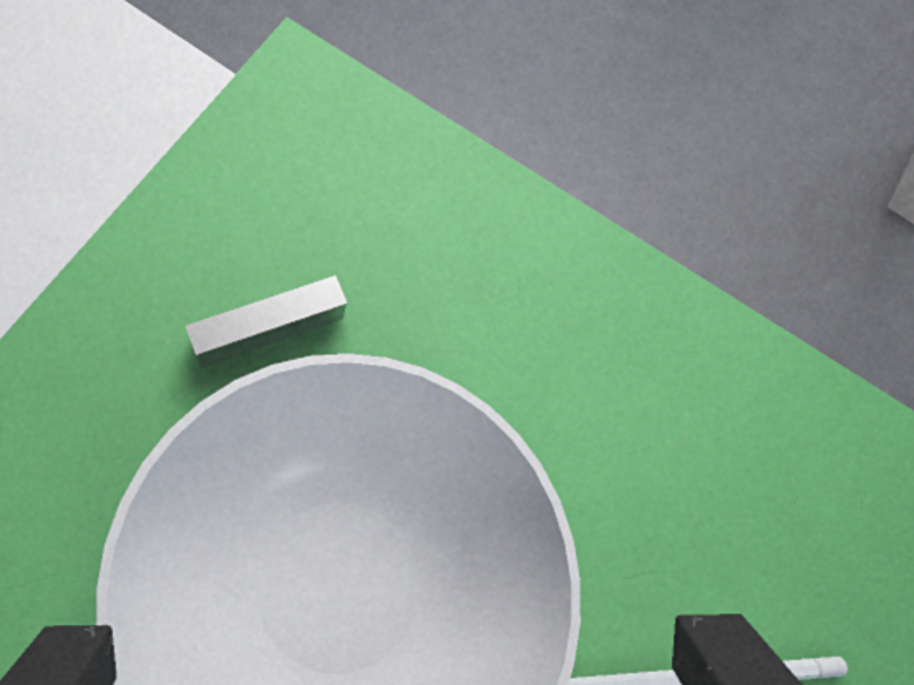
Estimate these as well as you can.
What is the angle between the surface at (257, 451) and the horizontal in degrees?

47

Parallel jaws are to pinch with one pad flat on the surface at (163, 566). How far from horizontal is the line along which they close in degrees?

35

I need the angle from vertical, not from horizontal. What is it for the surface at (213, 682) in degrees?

44

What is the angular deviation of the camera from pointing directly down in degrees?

22

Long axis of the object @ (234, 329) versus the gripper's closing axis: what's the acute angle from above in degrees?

22

